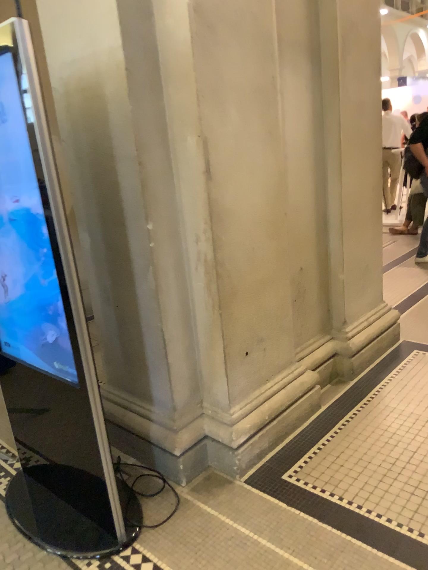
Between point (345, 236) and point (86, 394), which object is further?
point (345, 236)

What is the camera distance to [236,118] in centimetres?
196

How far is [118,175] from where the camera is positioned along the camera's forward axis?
6.28 feet

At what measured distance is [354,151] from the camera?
274 centimetres

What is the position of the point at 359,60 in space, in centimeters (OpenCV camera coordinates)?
(82, -127, 268)

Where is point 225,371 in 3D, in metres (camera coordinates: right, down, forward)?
(0.05, 0.39, 2.10)

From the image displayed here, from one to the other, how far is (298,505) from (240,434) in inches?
14.7

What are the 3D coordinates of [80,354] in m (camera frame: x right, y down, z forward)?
(-0.45, 0.24, 1.60)

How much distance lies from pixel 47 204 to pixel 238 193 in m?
0.84

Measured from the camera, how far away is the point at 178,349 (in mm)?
2104

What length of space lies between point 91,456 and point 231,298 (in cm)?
110

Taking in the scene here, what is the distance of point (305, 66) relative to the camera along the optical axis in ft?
8.08

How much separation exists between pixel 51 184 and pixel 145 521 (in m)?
1.35

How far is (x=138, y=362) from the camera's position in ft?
7.24

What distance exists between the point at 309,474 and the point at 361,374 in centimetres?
95

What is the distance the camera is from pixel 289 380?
95.5 inches

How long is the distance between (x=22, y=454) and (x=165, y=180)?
1.63 m

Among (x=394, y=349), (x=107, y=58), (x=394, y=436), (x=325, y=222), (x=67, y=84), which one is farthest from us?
(x=394, y=349)

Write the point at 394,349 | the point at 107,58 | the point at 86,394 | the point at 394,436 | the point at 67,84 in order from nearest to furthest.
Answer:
the point at 86,394 < the point at 107,58 < the point at 67,84 < the point at 394,436 < the point at 394,349

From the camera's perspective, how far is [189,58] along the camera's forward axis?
1.74m

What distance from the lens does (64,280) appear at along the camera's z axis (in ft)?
4.94

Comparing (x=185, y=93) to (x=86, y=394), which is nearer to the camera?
(x=86, y=394)

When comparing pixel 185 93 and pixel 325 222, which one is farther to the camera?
pixel 325 222
